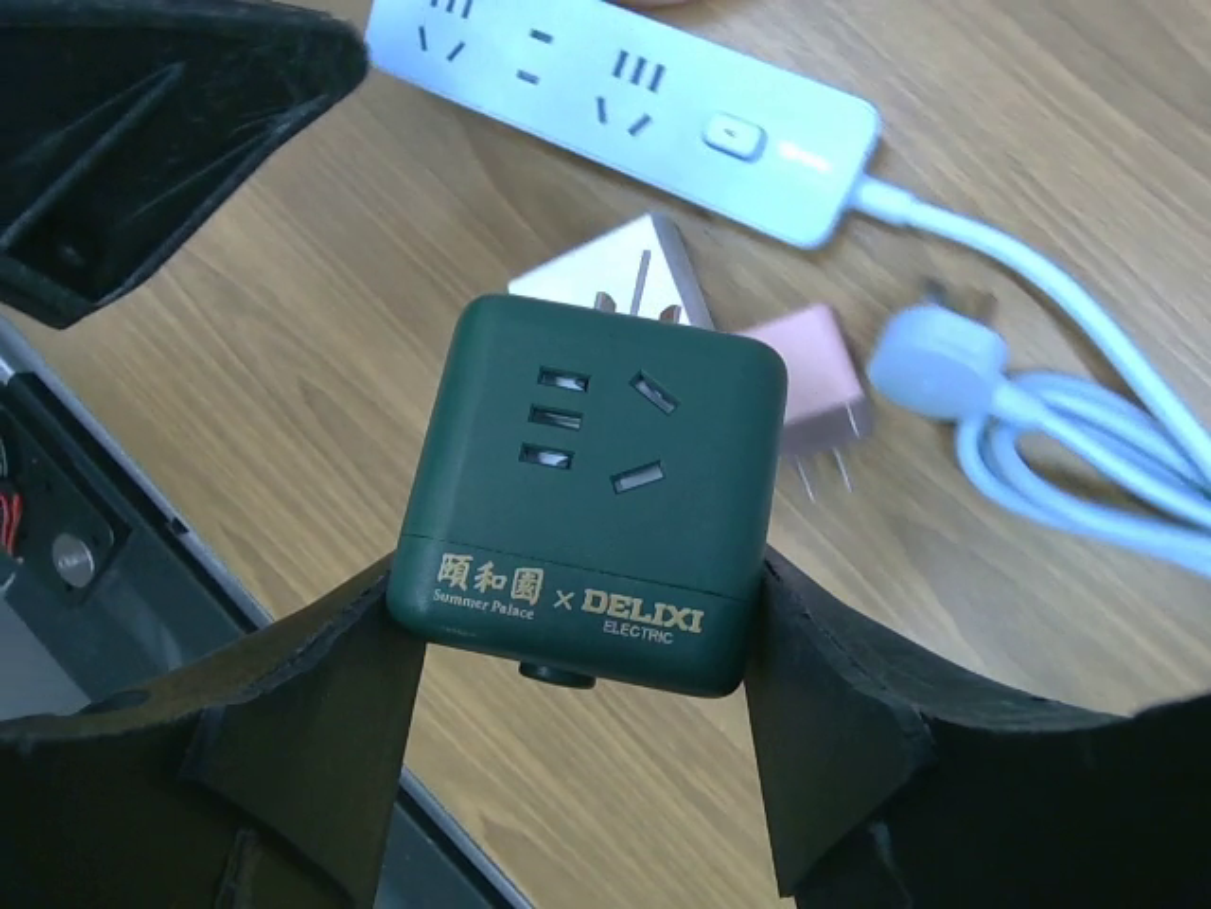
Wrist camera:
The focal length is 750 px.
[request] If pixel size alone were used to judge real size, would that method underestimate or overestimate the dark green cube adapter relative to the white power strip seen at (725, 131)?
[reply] overestimate
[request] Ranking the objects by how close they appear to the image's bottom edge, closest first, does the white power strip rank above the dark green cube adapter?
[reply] no
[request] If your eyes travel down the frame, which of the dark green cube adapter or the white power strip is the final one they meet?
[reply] the dark green cube adapter
